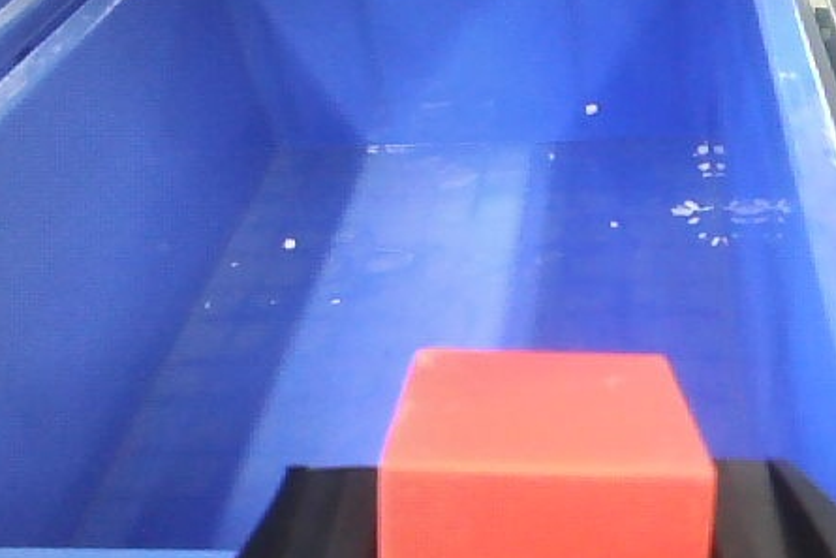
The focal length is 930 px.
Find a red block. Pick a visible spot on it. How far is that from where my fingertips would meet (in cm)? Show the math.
Where the fingertips would meet: pixel (539, 505), depth ≈ 12.0 cm
Red block: pixel (547, 530), depth ≈ 9.3 cm
Forward = object depth - fingertip depth = 9.3 - 12.0 = -2.7 cm
Right of the fingertips ≈ 0.1 cm
Down from the fingertips ≈ -0.4 cm
Straight-line distance = √(forward² + right² + down²) = √((-2.7)² + 0.1² + (-0.4)²) = 2.7 cm
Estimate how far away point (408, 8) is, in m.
0.607
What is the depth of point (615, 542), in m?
0.095
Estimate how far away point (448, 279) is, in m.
0.550
